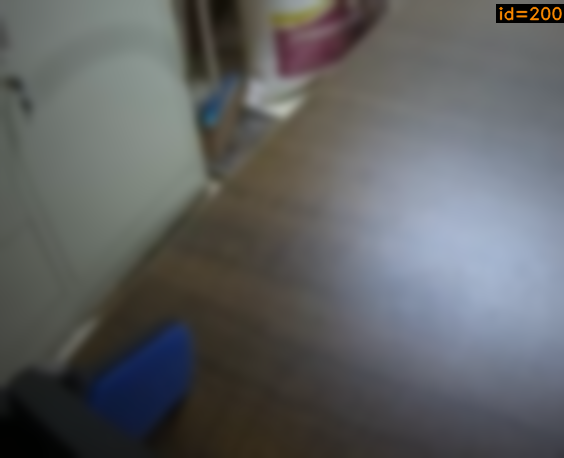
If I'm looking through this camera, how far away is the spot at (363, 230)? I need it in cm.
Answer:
19.4cm
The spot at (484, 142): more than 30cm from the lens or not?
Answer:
no
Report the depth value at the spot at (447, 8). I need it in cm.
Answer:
30.5cm
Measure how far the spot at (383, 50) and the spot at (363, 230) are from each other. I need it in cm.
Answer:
11.8cm
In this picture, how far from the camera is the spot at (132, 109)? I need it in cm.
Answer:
113.5cm
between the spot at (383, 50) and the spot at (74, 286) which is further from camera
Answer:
the spot at (74, 286)
